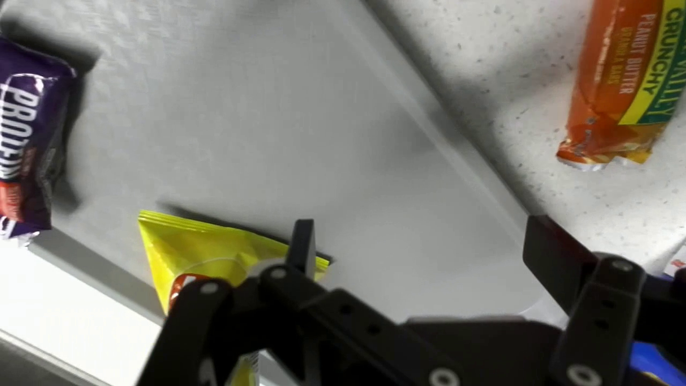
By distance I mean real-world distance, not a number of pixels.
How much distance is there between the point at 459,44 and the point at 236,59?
0.379 ft

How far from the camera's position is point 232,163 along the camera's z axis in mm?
248

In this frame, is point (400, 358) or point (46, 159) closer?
point (400, 358)

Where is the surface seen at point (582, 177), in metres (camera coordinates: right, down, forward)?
(0.142, -0.007, 0.236)

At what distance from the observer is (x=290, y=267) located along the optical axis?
0.375 ft

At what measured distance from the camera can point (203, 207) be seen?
0.27 metres

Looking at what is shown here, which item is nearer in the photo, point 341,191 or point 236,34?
point 236,34

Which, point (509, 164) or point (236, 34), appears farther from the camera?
point (509, 164)

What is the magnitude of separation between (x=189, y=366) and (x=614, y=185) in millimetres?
254

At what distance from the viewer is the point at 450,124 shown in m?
0.20

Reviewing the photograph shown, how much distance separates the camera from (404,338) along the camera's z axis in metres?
0.08

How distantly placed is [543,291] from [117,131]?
319 mm

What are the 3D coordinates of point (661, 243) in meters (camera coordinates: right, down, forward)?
(0.210, 0.036, 0.262)

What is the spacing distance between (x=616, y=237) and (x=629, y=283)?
7.61 inches

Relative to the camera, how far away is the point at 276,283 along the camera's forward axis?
10.6cm

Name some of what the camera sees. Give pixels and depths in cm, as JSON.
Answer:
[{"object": "orange peanut butter granola bar", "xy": [617, 85], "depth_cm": 17.6}]

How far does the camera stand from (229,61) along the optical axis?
20.9 centimetres

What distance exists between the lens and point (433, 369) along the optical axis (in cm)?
7.0
